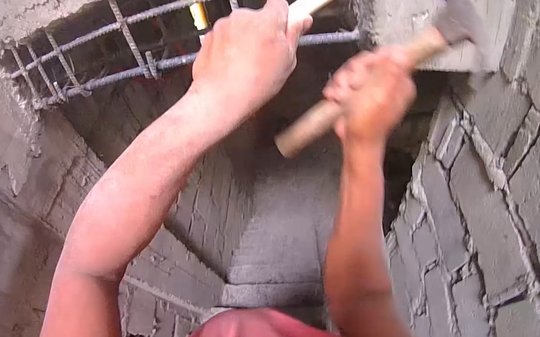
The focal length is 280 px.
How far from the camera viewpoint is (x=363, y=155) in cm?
30.9

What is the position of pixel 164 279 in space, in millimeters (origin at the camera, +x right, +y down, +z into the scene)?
(-454, 484, 1103)

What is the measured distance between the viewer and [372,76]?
27.7 cm

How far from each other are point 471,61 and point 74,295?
669 mm

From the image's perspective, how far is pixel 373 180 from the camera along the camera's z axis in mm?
322

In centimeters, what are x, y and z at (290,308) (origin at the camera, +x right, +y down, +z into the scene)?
(13.4, 87.7, 161.3)

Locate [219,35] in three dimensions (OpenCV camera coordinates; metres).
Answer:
(-0.047, -0.125, 0.241)

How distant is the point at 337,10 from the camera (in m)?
0.495

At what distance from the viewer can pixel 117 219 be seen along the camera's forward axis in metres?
0.229

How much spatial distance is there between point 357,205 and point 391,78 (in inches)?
6.22

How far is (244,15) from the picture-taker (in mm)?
234

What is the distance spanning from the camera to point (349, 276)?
1.152 ft

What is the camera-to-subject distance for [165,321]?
3.673 ft

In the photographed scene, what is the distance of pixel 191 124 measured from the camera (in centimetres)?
22.7
